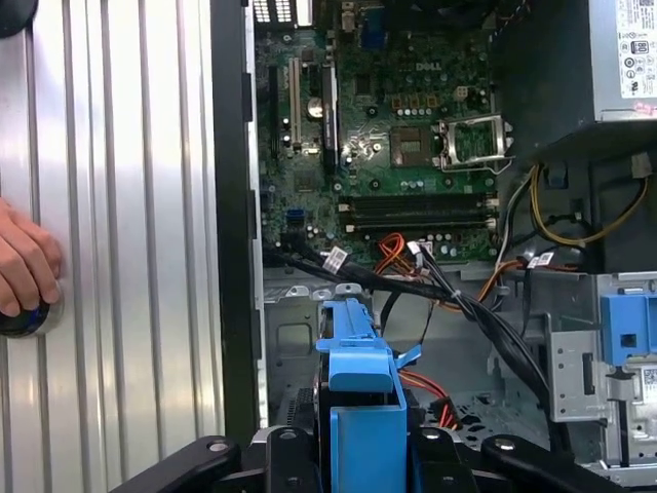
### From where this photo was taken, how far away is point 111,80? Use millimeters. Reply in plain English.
In this image, the depth of point 111,80 is roughly 429 mm.

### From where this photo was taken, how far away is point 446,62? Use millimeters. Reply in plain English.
In this image, the depth of point 446,62 is roughly 420 mm.

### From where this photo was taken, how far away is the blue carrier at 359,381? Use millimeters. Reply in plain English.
In this image, the depth of the blue carrier at 359,381 is roughly 114 mm.

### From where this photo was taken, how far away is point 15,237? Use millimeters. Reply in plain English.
In this image, the depth of point 15,237 is roughly 379 mm.

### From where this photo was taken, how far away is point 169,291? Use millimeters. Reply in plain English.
In this image, the depth of point 169,291 is roughly 428 mm.

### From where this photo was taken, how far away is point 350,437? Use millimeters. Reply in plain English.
In this image, the depth of point 350,437 is roughly 110 mm.

